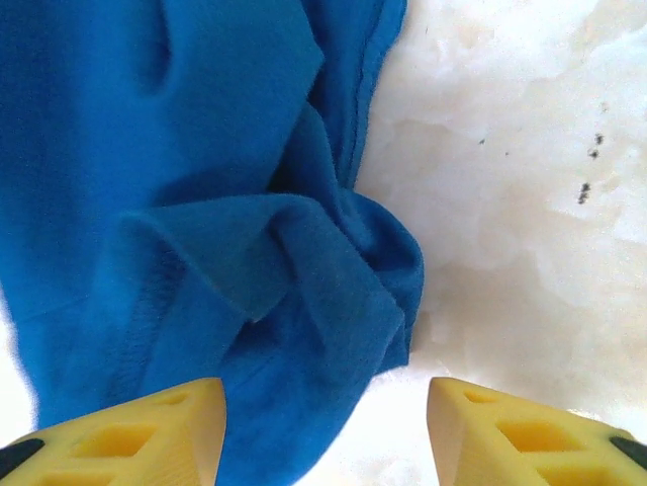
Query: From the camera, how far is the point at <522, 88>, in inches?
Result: Depth: 5 inches.
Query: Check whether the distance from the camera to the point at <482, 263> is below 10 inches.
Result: Yes
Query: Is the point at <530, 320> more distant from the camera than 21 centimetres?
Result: No
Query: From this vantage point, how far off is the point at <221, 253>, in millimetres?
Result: Depth: 82 millimetres.
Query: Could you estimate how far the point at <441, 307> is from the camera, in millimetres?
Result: 132 millimetres from the camera.
